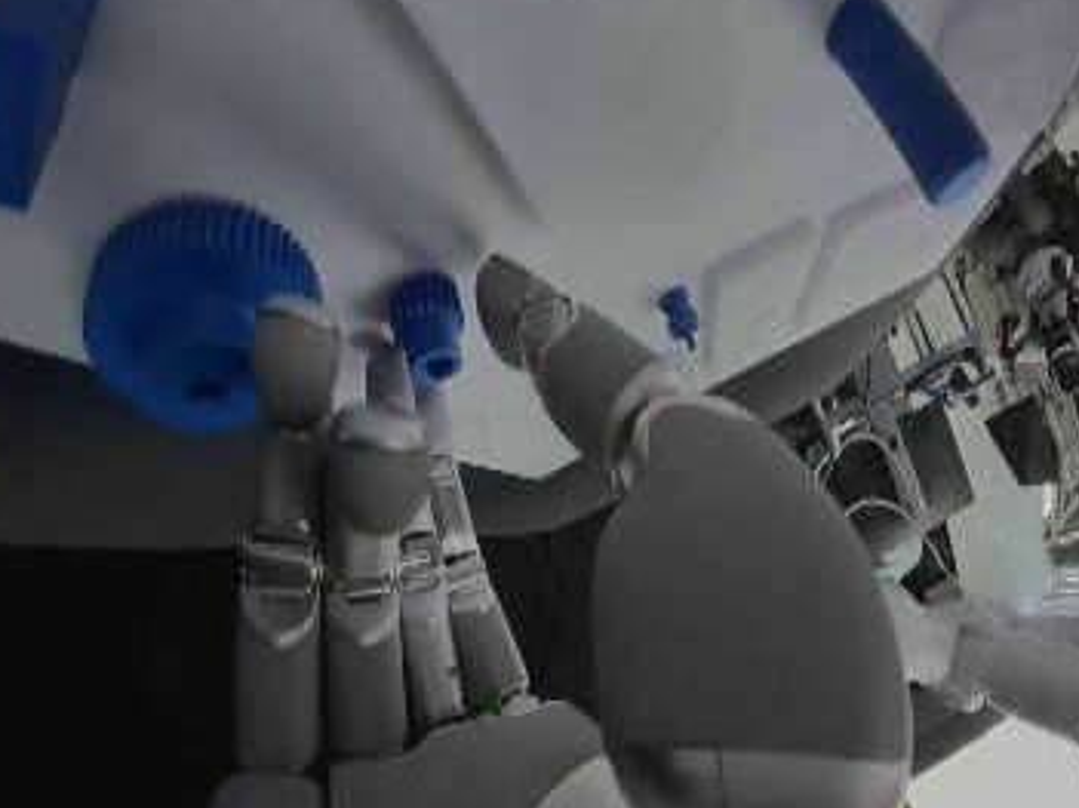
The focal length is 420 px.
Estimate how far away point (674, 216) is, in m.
0.12
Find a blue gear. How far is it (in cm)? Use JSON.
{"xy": [198, 305], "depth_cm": 6.6}
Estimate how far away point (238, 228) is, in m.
0.07
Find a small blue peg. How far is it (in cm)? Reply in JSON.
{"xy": [428, 321], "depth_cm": 10.5}
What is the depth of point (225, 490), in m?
0.18
